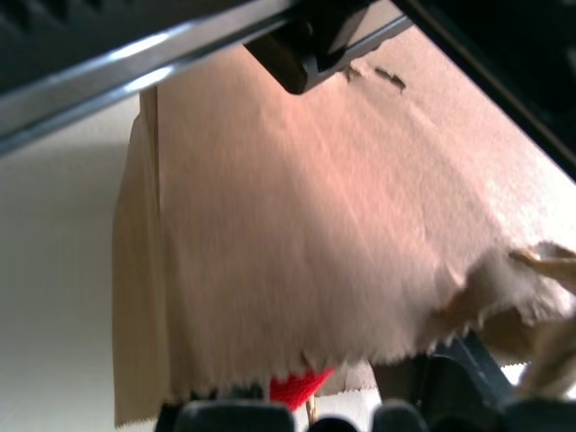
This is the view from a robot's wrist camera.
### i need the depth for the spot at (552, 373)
about 8.0 centimeters

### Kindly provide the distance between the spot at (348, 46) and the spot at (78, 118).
about 5.5 centimeters

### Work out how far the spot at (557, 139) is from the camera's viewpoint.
about 6.4 centimeters

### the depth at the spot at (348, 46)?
about 7.2 centimeters

